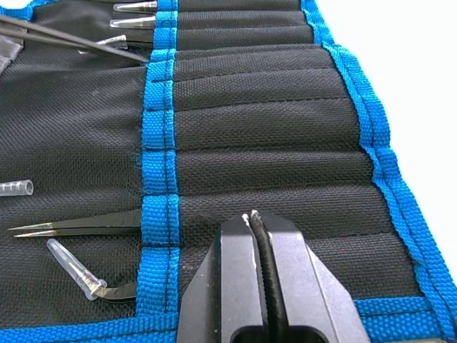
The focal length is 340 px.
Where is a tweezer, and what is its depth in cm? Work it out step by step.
Pixel: (117, 223)
Edge pixels: (17, 237), (139, 220)
Apparent size = sqrt((139 - 17)**2 + (237 - 220)**2) = 123 px
True size ~ 3.9 cm
Depth = focal length * true size / apparent size = 340 * 3.9 / 123 = 10.8 cm
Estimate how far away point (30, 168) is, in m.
0.124
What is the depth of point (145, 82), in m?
0.150
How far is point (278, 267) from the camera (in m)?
0.068
